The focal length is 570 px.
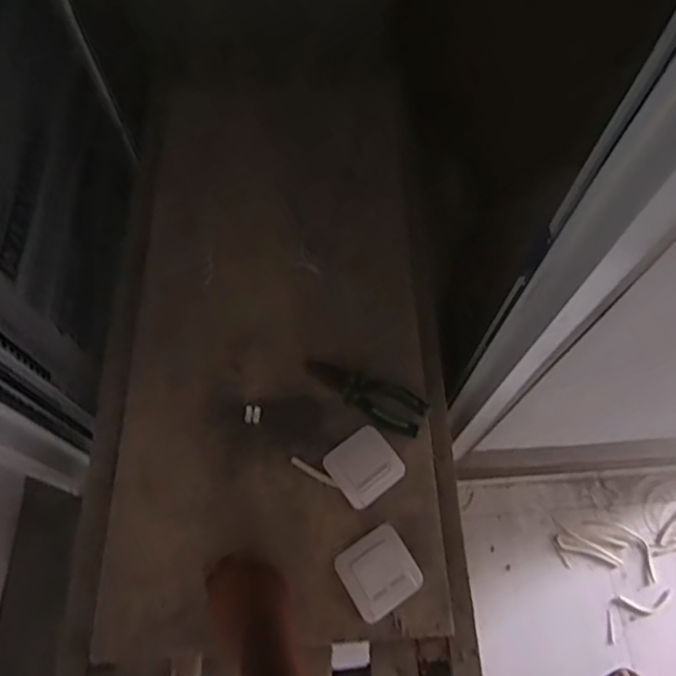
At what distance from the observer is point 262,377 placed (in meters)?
0.79

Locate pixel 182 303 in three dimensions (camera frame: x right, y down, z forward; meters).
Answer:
(-0.215, -0.051, 0.809)

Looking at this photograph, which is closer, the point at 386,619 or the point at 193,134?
the point at 386,619

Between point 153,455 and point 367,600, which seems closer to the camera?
point 367,600

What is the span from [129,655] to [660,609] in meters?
1.11

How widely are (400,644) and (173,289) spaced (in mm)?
529

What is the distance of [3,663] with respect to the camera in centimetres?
82.9

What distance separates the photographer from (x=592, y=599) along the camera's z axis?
1.25 m

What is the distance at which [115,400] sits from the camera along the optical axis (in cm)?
77.8

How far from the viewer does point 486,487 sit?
132.2 cm

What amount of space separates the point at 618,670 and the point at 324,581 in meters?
0.88

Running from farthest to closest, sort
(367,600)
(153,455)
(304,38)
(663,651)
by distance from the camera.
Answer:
(663,651) > (304,38) > (153,455) > (367,600)

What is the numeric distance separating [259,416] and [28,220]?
40.2 centimetres

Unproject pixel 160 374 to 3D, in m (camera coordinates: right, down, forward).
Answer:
(-0.230, 0.044, 0.769)

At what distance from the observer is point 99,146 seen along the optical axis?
97.3cm

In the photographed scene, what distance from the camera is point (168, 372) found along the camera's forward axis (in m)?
0.77

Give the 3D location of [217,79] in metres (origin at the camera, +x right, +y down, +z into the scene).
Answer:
(-0.211, -0.455, 0.980)

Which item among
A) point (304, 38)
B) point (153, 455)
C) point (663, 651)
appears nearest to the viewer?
point (153, 455)

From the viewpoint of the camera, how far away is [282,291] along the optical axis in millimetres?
836

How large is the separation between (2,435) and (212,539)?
322 millimetres

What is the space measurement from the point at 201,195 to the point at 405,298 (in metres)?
0.42

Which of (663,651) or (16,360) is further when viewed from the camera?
(663,651)

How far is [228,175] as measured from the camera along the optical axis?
3.244ft
